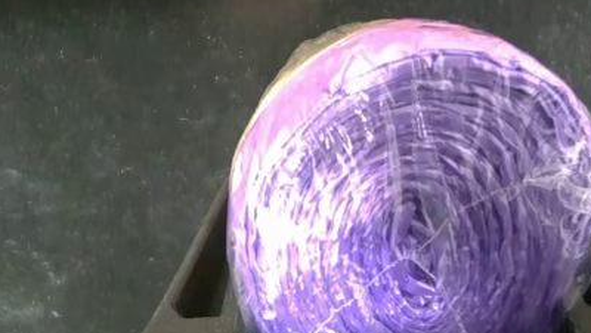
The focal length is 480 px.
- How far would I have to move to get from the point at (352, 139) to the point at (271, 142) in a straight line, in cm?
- Approximately 1.2 cm
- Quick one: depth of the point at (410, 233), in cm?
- Approximately 7.0 cm
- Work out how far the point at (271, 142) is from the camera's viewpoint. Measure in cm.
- Approximately 7.2 cm
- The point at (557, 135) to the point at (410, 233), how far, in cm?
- Approximately 2.7 cm
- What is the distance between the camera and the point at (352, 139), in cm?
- Approximately 6.9 cm
